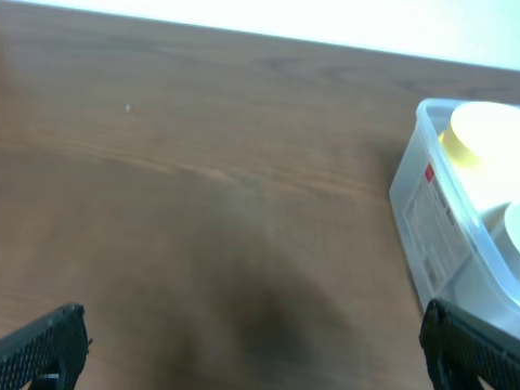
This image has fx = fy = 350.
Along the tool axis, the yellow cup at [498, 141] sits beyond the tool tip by 0.180 metres.
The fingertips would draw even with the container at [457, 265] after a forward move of 0.104 metres.
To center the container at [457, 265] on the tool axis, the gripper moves 0.126 metres right and 0.059 metres down.
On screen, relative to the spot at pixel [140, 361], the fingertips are higher.
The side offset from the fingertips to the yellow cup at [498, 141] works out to 0.182 metres right.
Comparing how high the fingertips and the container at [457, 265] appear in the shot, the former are lower.
